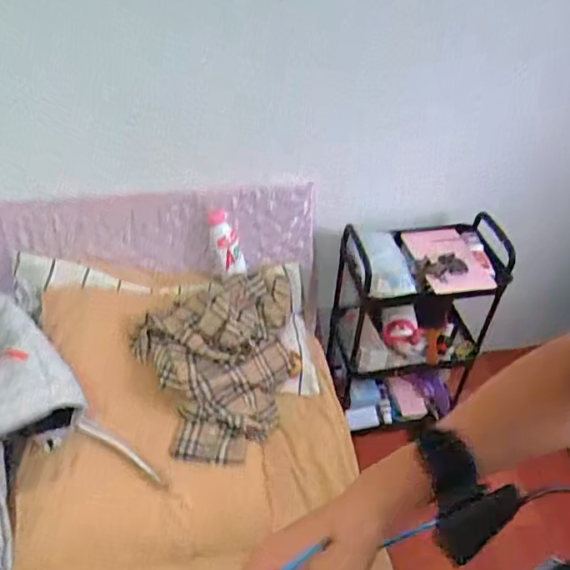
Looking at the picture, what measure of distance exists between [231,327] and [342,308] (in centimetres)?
40.1

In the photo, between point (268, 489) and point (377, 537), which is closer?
point (377, 537)

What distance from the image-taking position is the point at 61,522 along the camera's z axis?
923mm

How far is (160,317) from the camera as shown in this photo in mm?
1105

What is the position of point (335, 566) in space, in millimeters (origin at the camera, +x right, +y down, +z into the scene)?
(36, 203, 398)

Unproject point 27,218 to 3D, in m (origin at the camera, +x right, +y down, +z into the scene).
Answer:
(-0.543, -0.139, 1.163)

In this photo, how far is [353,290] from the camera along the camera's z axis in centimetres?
133.4

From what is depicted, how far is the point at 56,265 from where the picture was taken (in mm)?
1155

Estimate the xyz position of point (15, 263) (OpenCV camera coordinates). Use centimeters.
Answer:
(-57.6, -4.5, 118.2)

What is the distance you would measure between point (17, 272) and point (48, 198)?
168 mm

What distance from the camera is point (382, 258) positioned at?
1.288 metres

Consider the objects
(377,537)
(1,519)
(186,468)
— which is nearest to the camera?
(377,537)

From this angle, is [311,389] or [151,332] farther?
[311,389]

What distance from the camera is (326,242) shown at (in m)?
1.233

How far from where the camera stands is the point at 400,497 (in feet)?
1.367

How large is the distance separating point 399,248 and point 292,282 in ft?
0.860

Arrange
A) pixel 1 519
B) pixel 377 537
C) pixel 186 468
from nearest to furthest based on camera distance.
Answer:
pixel 377 537 < pixel 1 519 < pixel 186 468

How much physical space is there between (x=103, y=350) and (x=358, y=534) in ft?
2.958

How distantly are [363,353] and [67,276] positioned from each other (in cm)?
68.8

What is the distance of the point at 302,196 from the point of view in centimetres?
125.8

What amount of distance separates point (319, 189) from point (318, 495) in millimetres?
593

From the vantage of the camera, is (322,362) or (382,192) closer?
(382,192)

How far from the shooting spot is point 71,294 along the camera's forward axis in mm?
1170
